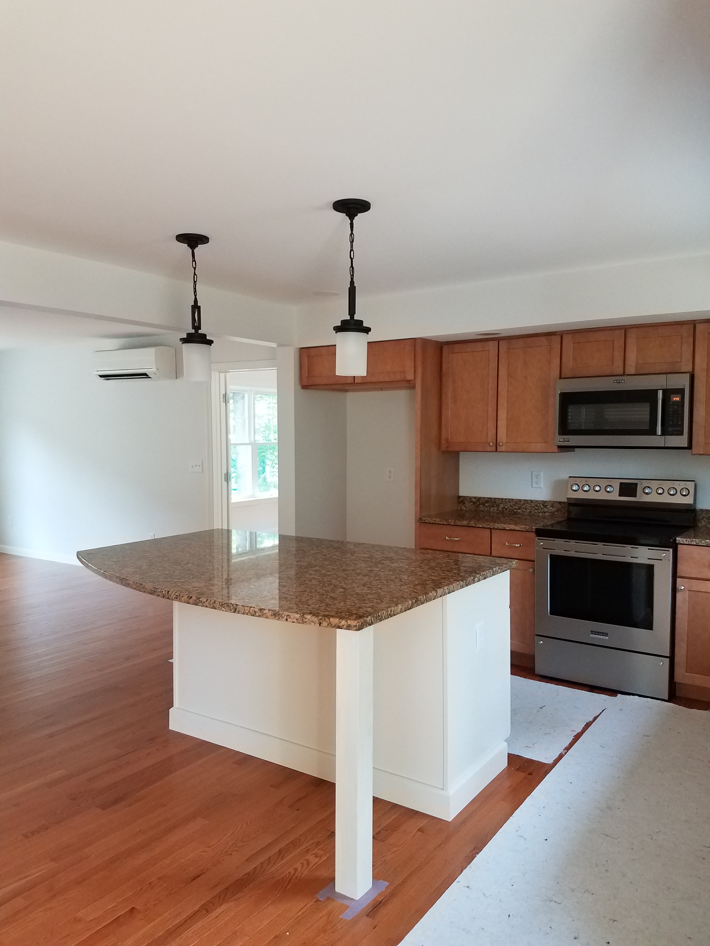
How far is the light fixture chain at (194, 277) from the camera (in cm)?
347.3
